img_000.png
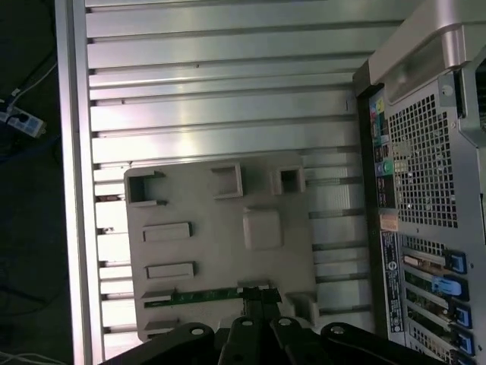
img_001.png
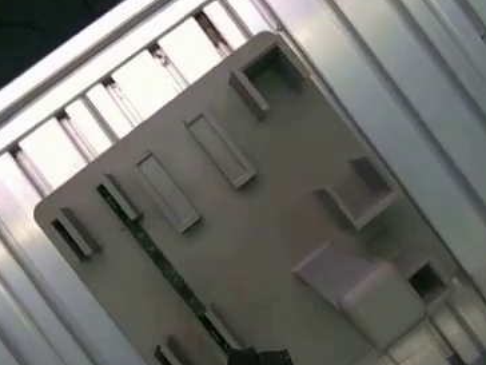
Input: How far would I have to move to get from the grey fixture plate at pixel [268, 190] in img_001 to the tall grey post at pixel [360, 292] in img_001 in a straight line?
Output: The distance is about 14.5 centimetres.
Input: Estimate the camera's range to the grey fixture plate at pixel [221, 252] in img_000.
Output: I'd say 35.9 centimetres.
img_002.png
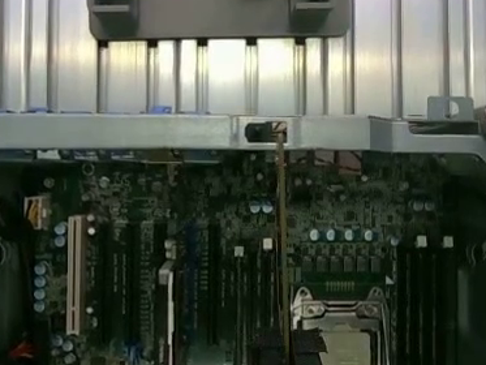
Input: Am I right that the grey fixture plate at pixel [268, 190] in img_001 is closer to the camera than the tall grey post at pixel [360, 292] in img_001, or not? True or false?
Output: false
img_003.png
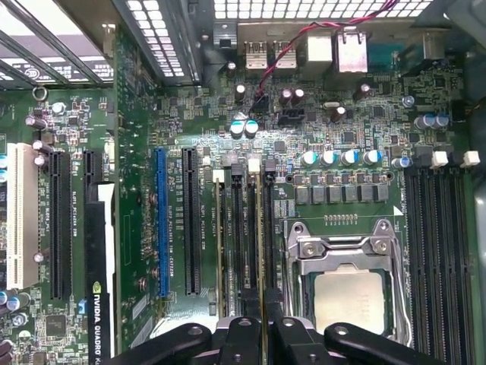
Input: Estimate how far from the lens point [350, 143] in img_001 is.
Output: About 36.6 centimetres from the camera.
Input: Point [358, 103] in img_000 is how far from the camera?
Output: Approximately 36.0 centimetres.
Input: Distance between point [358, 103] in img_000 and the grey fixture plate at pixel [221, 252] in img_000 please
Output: That's roughly 24.3 centimetres.
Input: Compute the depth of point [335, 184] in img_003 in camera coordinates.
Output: 19.5 centimetres, roughly.
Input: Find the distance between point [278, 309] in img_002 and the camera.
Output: Looks like 39.6 centimetres.
